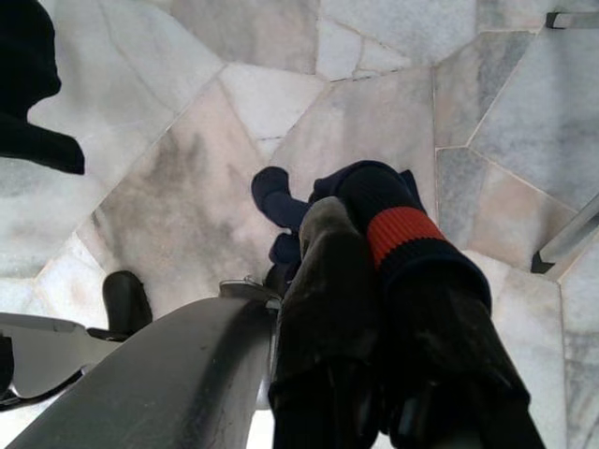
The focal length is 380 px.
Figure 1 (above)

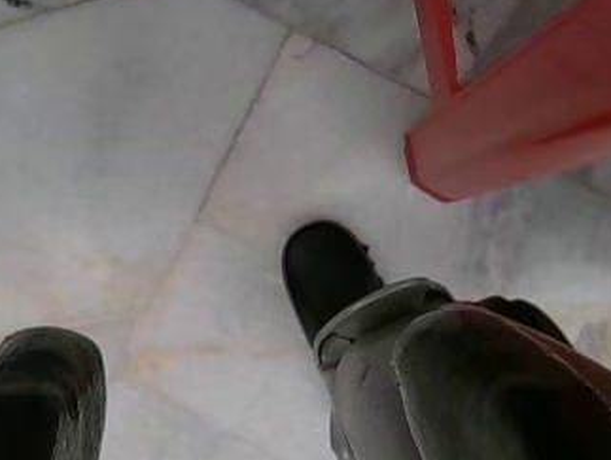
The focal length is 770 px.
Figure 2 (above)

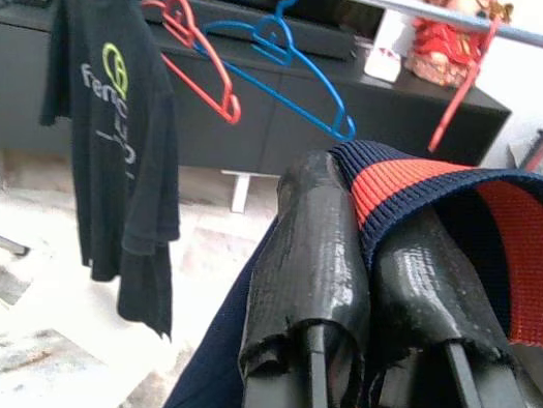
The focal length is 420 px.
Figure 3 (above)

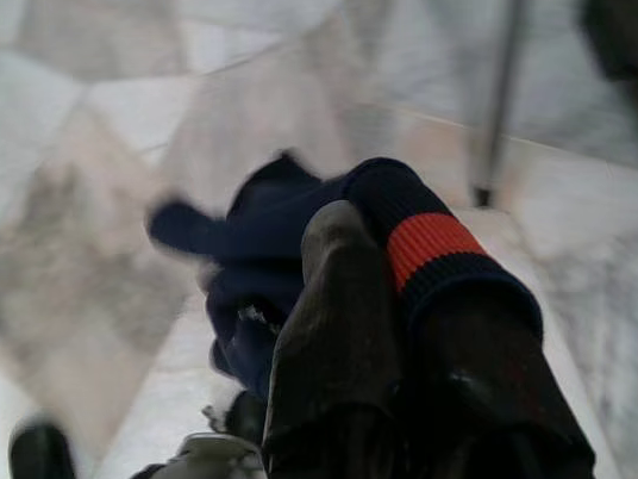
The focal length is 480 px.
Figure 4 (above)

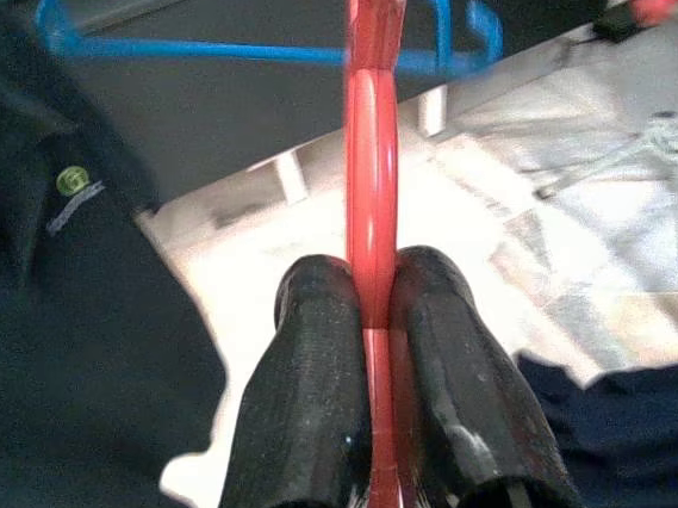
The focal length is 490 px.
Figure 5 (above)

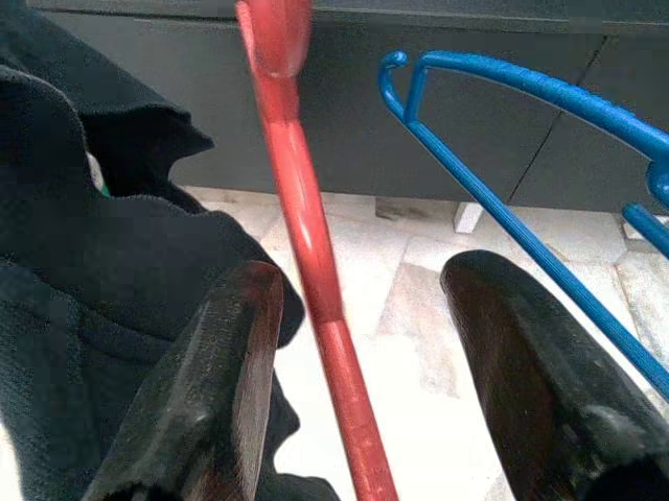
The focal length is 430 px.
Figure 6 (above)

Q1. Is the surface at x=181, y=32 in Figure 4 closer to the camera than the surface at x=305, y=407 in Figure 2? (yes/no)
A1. No.

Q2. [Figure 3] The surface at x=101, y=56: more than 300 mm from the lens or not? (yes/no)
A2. Yes.

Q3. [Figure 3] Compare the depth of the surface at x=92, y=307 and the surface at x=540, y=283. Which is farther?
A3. surface at x=92, y=307

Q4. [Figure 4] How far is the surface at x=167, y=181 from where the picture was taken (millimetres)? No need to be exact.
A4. 704

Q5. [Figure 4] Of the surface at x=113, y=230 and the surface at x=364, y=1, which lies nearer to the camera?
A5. surface at x=113, y=230

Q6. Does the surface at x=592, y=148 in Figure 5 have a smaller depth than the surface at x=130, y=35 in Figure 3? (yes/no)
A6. No.

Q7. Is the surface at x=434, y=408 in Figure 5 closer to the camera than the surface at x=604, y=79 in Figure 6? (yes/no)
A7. Yes.

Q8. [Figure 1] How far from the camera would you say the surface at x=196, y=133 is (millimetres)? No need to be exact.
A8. 657

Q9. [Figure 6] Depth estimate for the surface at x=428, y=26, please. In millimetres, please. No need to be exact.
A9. 467

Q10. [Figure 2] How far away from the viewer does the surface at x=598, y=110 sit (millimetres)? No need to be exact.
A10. 328

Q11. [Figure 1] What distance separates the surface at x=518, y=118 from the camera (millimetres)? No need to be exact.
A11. 635

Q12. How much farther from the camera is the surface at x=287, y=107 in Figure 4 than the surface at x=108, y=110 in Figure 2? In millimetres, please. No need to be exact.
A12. 107

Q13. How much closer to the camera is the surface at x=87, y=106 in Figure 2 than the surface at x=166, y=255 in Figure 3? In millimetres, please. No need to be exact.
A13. 137

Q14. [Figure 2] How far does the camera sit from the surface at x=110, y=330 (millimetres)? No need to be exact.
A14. 646

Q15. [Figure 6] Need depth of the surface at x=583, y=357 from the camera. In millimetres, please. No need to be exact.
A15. 61

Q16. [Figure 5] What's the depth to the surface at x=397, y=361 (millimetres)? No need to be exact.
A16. 79

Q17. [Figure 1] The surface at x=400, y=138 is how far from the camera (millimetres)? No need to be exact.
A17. 642

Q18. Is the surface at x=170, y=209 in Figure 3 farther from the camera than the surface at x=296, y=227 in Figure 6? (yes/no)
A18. Yes.

